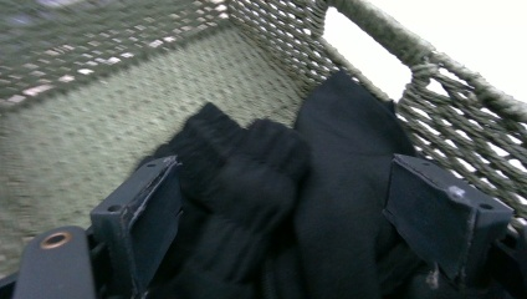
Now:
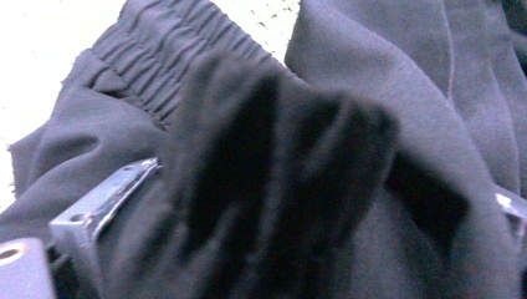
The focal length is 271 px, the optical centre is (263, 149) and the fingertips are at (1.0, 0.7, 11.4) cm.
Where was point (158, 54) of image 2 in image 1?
[193, 136]
